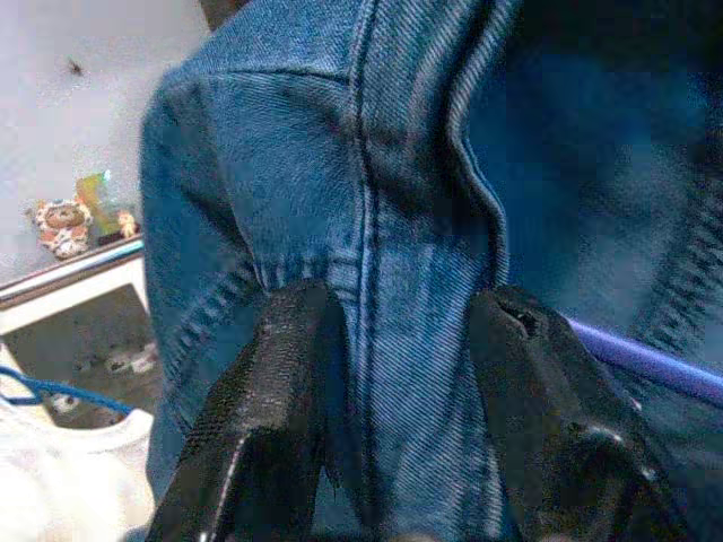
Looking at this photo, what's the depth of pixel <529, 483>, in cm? It's roughly 6.8cm from the lens.
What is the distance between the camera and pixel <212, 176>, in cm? That's 11.4cm.
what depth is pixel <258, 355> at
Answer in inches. Maybe 2.7in.
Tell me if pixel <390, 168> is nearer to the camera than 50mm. No
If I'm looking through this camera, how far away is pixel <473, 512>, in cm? It's about 9.3cm away.
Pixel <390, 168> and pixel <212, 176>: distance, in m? Around 0.049m.
